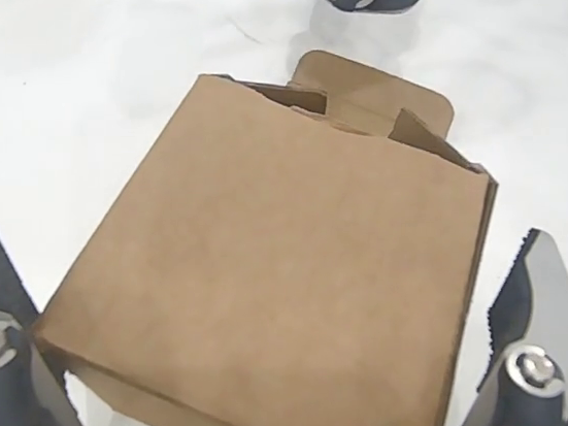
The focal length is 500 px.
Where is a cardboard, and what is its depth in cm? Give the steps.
Pixel: (267, 298)
Edges: (129, 182), (460, 337)
Size in pixels = sqrt((460 - 129)^2 + (337 - 182)^2) = 365 px
Actual size: about 8.1 cm
Distance from the camera = focal length * actual size / size in pixels = 500 * 8.1 / 365 = 11.1 cm
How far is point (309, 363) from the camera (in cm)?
9.6
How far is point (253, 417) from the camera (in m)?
0.090
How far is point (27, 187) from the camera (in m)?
0.206
